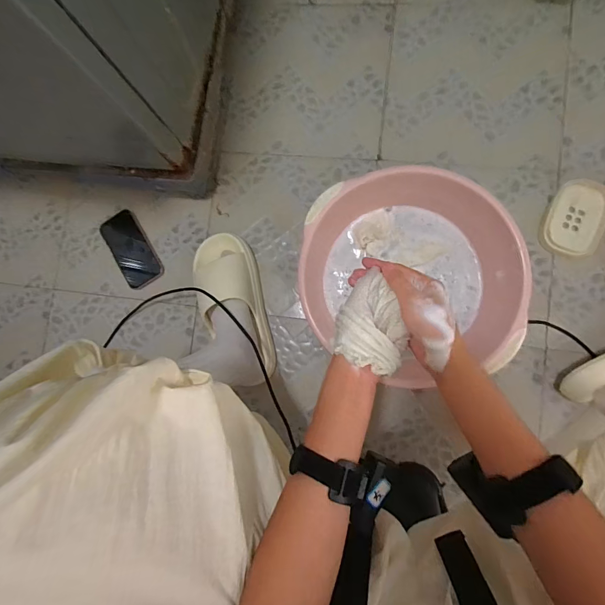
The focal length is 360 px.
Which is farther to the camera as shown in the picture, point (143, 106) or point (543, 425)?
point (543, 425)

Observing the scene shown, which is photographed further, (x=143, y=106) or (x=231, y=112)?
(x=231, y=112)

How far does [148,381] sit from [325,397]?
6.61 inches

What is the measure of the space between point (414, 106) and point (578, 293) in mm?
420

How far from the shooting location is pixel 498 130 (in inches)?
23.95

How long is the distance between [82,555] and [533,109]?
0.811 meters

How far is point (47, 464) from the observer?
0.226m

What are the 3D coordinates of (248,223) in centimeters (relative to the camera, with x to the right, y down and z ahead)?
(-10.1, -14.9, 66.3)

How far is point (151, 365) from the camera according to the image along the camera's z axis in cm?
31.6

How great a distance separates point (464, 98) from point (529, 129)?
12.2cm

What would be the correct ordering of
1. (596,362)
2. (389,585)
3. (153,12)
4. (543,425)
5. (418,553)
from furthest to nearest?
(543,425), (596,362), (153,12), (418,553), (389,585)

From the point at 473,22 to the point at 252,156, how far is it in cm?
45.4

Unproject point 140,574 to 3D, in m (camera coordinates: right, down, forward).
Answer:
(-0.113, 0.189, 0.252)

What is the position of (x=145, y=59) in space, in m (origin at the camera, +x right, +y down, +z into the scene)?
(-0.193, -0.299, 0.432)

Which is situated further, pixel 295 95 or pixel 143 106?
pixel 295 95

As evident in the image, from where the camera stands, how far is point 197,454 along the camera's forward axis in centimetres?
32.3

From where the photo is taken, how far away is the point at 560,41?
23.30 inches

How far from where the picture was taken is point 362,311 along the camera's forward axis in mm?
378

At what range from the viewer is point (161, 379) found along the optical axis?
0.337 meters

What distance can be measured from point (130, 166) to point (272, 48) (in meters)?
0.351

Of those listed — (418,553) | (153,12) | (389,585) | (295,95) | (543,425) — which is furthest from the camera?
(295,95)

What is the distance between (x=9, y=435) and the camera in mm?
230

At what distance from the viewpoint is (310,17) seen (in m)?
0.663
